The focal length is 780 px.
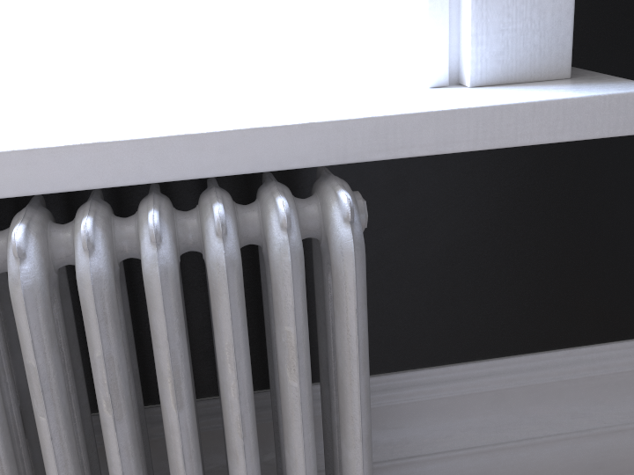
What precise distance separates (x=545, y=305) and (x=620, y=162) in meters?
0.32

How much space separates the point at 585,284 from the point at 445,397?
0.37m

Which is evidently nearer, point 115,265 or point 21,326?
point 21,326

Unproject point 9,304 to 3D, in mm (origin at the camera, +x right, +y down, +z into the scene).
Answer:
(-476, 104, 1197)

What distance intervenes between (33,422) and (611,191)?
1.15 m

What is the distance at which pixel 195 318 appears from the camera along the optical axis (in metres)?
1.47

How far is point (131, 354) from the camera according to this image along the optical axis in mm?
1261

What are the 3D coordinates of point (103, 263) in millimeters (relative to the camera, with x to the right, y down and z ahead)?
(-282, 34, 1023)

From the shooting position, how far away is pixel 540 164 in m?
1.50

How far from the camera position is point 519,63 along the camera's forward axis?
50.6 inches

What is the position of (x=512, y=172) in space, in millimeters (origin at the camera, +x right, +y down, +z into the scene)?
(371, -123, 1497)

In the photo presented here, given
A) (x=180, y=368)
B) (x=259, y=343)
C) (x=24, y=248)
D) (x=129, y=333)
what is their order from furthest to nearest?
(x=259, y=343)
(x=129, y=333)
(x=180, y=368)
(x=24, y=248)

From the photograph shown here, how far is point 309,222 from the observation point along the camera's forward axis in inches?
44.7

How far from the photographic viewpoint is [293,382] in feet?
3.65

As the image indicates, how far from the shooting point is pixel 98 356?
3.43ft

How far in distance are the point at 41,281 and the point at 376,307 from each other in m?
0.71

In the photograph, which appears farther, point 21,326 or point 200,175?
point 200,175

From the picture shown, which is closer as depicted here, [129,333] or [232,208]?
[232,208]

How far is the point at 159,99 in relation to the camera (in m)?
1.35

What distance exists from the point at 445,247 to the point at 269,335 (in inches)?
16.6

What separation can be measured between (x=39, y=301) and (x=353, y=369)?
443 mm

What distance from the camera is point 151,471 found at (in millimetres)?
1337

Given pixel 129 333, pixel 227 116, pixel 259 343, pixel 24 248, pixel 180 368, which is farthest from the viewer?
pixel 259 343
